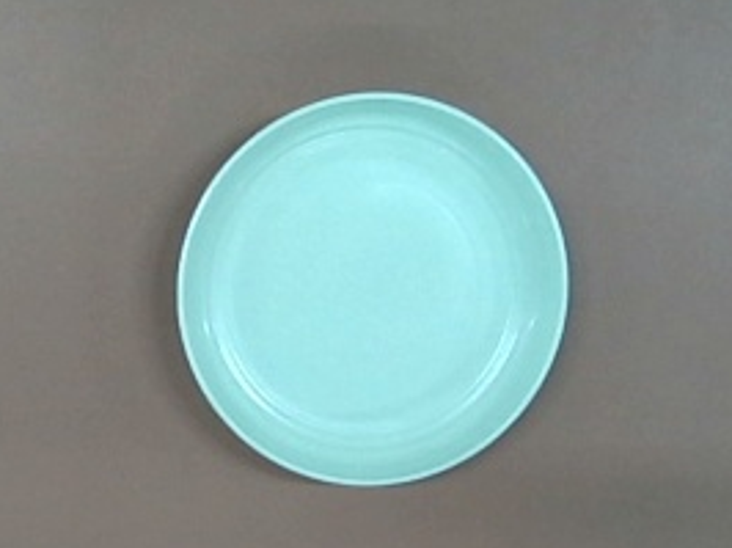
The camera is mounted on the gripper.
Question: What distance is the green plate seen at (375,293) from the camera at? [m] Number only.
Answer: 0.557

Question: Could you tell me whether the green plate seen at (375,293) would fit into a gap 0.5 m wide? (yes/no)
Answer: Yes

